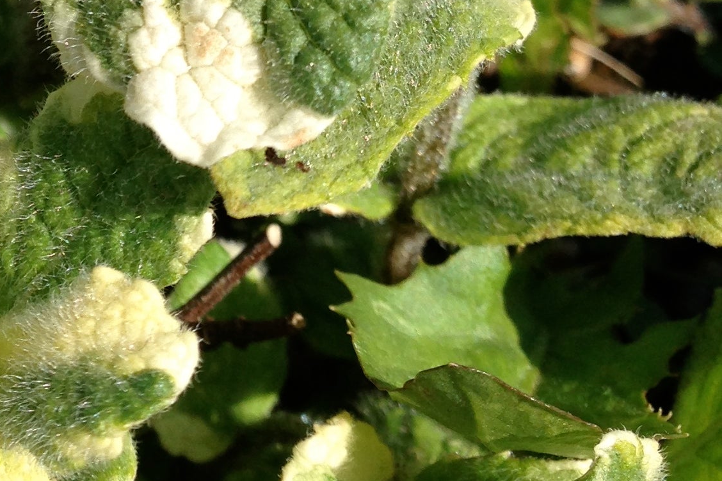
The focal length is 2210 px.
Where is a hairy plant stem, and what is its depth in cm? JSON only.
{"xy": [422, 181], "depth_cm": 21.0}
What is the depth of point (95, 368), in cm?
17.5
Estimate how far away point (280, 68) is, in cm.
17.0
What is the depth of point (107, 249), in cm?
18.7
